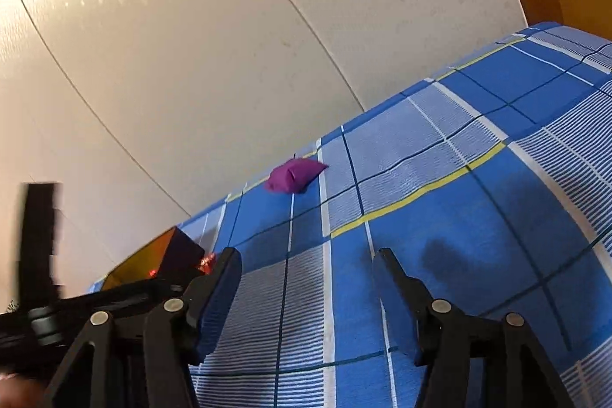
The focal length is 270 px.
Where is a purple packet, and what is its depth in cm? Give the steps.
Pixel: (293, 174)
Endpoints: (277, 192), (310, 157)
Size in the image = √((310 - 277)² + (192 - 157)²) = 48 px
Real size ≈ 5.6 cm
Distance = focal length × real size / size in the image = 270 × 5.6 / 48 = 31.5 cm
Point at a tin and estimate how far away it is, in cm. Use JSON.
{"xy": [164, 254], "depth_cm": 28.0}
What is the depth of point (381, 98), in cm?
39.0
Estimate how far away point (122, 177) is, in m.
0.465
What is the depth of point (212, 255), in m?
0.295
